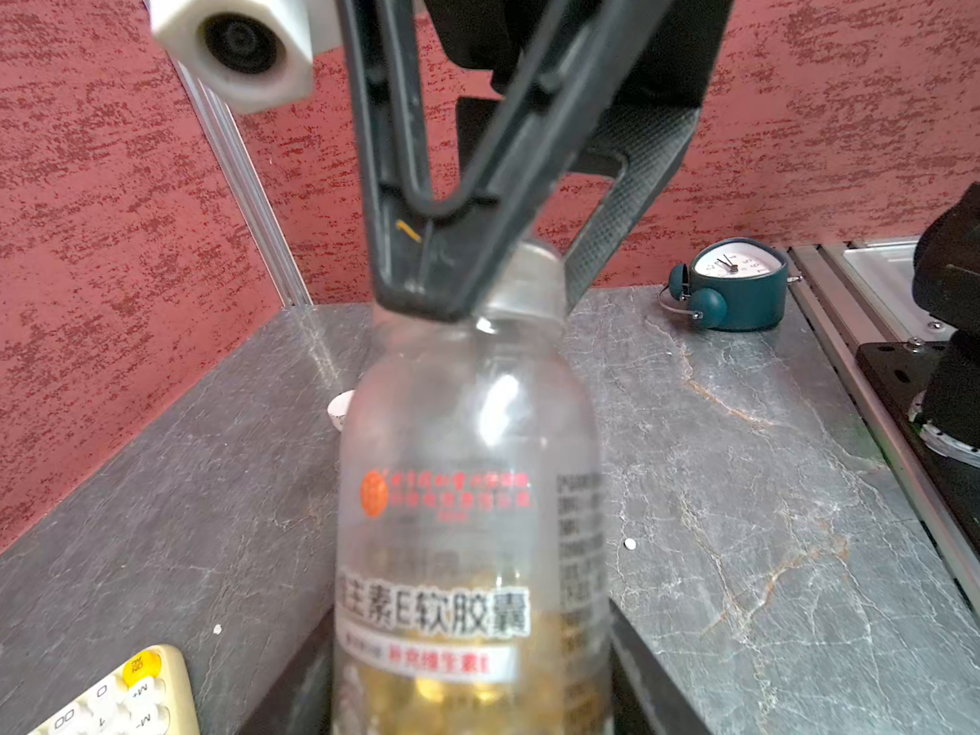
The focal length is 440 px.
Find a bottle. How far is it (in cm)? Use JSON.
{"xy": [469, 586], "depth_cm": 6.3}
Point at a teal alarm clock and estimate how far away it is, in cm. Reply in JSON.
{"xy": [732, 285], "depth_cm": 40.3}
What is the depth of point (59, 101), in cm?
46.5
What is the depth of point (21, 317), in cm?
43.4
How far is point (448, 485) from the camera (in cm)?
6.7
